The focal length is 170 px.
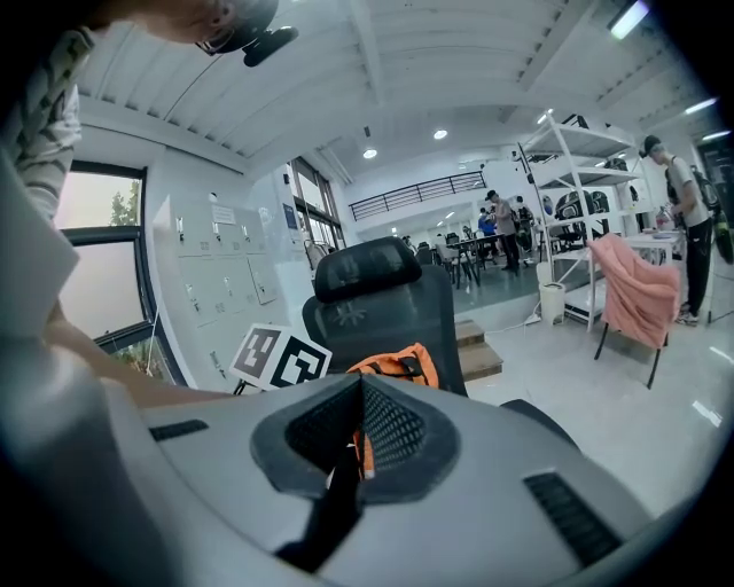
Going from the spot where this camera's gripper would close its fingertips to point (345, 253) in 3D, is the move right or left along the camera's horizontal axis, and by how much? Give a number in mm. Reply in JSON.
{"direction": "left", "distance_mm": 56}

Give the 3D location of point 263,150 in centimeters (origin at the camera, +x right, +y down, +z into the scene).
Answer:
(-128.3, -179.9, 165.7)

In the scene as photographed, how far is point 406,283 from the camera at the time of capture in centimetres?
56.3

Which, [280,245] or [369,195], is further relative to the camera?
[369,195]

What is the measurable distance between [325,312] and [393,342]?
251 mm

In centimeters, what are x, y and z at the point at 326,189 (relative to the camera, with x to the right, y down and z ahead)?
(-117.1, -316.0, 483.6)

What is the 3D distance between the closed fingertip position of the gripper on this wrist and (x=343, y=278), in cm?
46.9

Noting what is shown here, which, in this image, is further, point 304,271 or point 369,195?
point 369,195

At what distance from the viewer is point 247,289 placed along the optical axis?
1.23 metres

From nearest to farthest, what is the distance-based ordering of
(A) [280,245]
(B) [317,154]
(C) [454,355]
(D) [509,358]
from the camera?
1. (C) [454,355]
2. (D) [509,358]
3. (A) [280,245]
4. (B) [317,154]

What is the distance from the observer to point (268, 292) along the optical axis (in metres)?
1.46

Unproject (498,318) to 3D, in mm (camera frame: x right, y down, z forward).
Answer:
(1462, 282, 1618)

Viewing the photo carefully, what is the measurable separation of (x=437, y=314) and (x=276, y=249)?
7.892 feet

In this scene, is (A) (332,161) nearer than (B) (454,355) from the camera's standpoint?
No

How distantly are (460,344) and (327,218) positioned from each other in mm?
4530

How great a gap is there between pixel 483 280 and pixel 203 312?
3.58 meters

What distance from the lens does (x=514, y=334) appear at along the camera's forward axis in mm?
1445

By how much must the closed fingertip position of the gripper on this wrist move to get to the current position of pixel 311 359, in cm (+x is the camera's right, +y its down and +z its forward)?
(-5.0, 1.9, 6.9)

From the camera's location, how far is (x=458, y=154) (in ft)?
13.27

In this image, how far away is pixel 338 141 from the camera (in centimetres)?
410.3

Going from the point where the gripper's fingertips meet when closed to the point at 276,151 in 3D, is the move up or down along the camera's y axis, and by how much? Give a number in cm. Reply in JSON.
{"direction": "up", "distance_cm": 178.1}

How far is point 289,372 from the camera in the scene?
0.15m

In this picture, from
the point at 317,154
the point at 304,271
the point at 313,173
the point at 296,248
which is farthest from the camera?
the point at 313,173

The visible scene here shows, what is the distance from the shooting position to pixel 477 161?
4.05 m

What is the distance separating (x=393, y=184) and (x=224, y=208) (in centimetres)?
467.8

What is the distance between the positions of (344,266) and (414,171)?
5334 mm

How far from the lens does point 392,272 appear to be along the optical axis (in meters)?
0.54
